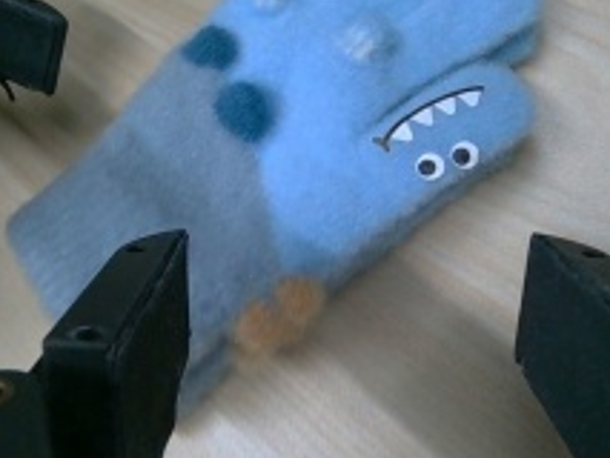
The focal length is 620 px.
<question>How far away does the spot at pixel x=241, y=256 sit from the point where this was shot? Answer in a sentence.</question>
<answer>It's 0.133 meters away.</answer>
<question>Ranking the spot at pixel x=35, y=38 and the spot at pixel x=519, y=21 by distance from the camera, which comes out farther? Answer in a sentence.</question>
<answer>My answer is the spot at pixel x=35, y=38.</answer>
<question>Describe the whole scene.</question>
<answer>A fuzzy blue and grey glove lies on a pale wood-grain surface. It has a cartoon face with two eyes and pointed white teeth, plus teal dots and brown fuzzy bumps. Black gripper parts show at the edges of the view.</answer>
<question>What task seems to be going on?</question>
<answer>Probably picking up a glove</answer>
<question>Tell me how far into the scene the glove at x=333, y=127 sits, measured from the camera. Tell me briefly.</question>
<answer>0.137 meters.</answer>
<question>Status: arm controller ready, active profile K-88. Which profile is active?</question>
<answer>K-88</answer>
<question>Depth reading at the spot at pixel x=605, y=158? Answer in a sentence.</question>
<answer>I'd estimate 0.129 meters.</answer>
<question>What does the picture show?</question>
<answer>A blue and grey glove with a toothy cartoon face lies on a light wooden surface between black gripper jaws.</answer>
